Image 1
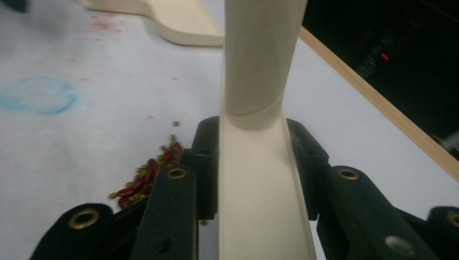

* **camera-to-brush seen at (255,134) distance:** 3.7 inches.
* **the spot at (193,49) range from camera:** 11.8 inches.
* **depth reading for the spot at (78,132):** 6.9 inches.
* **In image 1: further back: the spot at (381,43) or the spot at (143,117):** The spot at (381,43).
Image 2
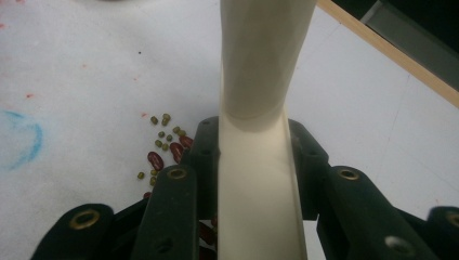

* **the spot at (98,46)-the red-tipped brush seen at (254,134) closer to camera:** The red-tipped brush seen at (254,134).
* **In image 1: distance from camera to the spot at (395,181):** 9.7 inches.
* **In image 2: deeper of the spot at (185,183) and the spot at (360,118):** The spot at (360,118).
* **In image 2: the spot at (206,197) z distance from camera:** 3.1 inches.
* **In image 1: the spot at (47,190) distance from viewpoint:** 5.6 inches.
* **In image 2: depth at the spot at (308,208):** 3.2 inches.
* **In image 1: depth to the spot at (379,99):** 15.8 inches.
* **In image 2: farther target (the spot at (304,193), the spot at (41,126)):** The spot at (41,126).
